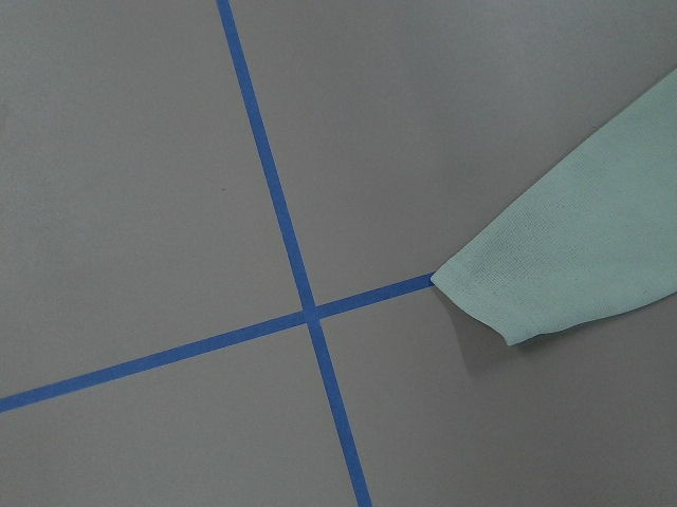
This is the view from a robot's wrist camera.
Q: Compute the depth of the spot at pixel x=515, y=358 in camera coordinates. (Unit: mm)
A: 372
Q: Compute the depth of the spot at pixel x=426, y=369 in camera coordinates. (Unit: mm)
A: 371
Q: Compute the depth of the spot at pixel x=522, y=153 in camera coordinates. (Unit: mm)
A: 390
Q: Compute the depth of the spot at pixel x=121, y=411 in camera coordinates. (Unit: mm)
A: 367
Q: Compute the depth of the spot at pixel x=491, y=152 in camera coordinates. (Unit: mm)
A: 390
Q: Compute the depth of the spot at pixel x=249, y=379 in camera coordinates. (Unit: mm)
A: 370
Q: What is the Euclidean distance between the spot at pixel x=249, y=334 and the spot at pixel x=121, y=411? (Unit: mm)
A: 110
